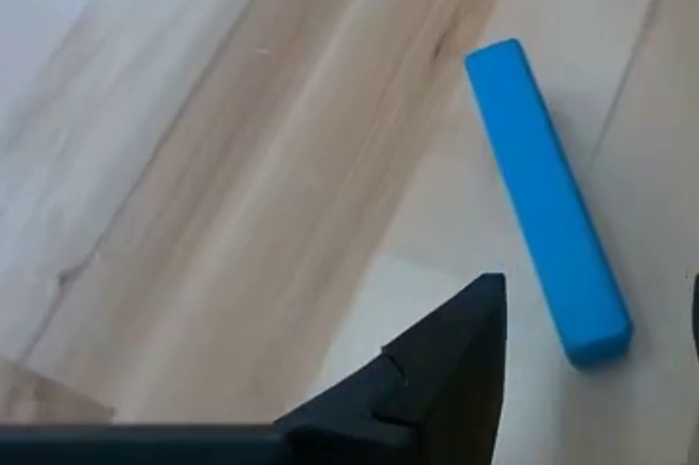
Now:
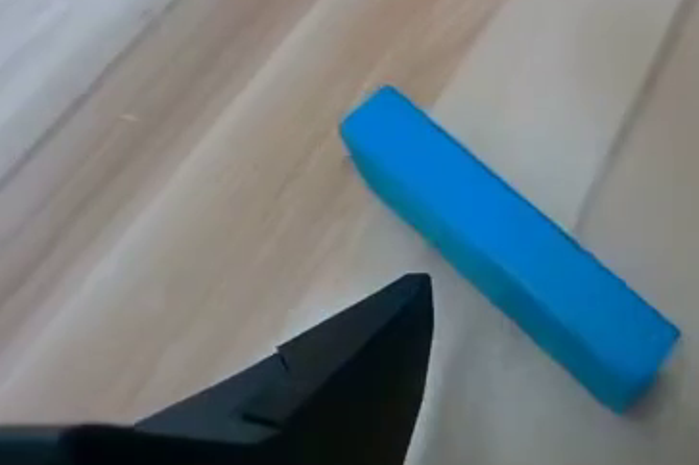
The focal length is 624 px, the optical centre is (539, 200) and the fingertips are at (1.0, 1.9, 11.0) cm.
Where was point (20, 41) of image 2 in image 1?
[171, 8]
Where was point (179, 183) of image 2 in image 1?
[310, 92]
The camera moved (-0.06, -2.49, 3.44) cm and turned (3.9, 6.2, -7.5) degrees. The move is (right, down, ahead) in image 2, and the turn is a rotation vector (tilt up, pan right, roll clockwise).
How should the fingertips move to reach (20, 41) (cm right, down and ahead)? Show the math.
In image 1: (171, 8)
Lens distortion: small
With the camera's turn undone = (171, 8) rotated by (-3.9, -6.2, 7.5) degrees = (111, -11)
Disparity in x = 111 - 20 = 91 px
Pixels from centre = 111 - 539 = -428 px
Depth = (focal length * move right - pixels from centre * move ahead) / disparity = (624 * (-0.06) - (-428) * 3.44) / 91 = (-37.44 - (-1472.32)) / 91 = 1434.88 / 91 = 15.8 cm
Right of the camera: about -13.4 cm
Down from the camera: about -4.1 cm
From the fingertips = (right, down, depth) - fingertips = (-13.4, -4.1, 15.8) - (1.0, 1.9, 11.0) = (-14.4, -6.0, 4.8) cm
If I closed now, would that point be between the fingertips? no
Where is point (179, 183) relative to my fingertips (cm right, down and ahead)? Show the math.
In image 1: (310, 92)
Lens distortion: small
With the camera's turn undone = (310, 92) rotated by (-3.9, -6.2, 7.5) degrees = (247, 97)
Disparity in y = 97 - 183 = -86 px
Pixels from centre = 97 - 200 = -103 px
Depth = (focal length * move down - pixels from centre * move ahead) / disparity = (624 * (-2.49) - (-103) * 3.44) / (-86) = (-1553.76 - (-354.32)) / (-86) = -1199.44 / (-86) = 13.9 cm
Right of the camera = (x - centre x) * depth / focal length = (179 - 539) * 13.9 / 624 = -8.0 cm
Down from the camera = (y - centre y) * depth / focal length = (183 - 200) * 13.9 / 624 = -0.4 cm
From the fingertips = (right, down, depth) - fingertips = (-8.0, -0.4, 13.9) - (1.0, 1.9, 11.0) = (-9.0, -2.3, 2.9) cm
If I closed now, would that point be between the fingertips? no
